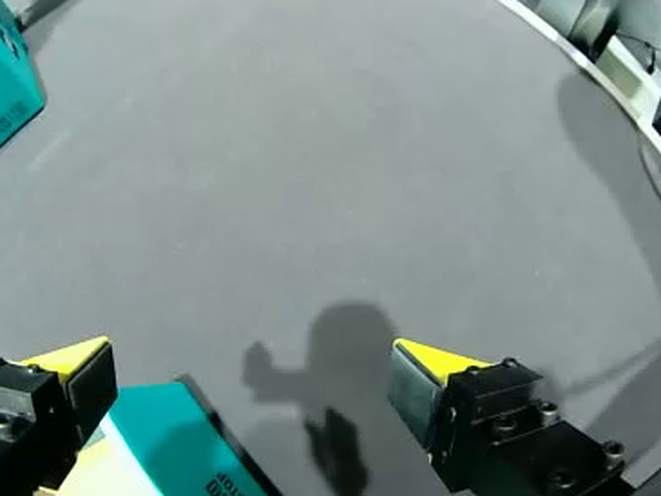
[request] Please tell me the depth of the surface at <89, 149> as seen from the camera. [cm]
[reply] 36.1
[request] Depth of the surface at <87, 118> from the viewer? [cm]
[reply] 37.3
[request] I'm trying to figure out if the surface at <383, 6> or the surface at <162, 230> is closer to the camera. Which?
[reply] surface at <162, 230>
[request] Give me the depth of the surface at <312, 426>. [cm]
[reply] 29.1
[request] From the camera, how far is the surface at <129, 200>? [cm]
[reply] 34.4
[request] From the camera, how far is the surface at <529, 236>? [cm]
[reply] 34.1
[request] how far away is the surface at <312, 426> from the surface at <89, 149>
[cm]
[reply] 37.1
